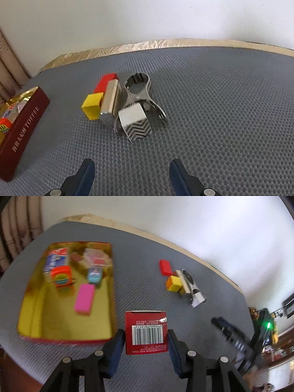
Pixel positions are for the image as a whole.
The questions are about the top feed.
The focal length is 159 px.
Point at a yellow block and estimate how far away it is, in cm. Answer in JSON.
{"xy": [93, 105], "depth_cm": 22.2}
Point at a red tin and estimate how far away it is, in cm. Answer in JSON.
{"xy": [23, 132], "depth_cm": 26.1}
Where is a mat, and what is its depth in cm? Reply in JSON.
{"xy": [235, 127], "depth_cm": 15.0}
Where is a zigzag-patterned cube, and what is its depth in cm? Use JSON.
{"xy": [136, 121], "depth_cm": 17.4}
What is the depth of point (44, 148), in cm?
23.6
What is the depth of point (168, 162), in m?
0.153
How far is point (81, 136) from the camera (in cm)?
22.5
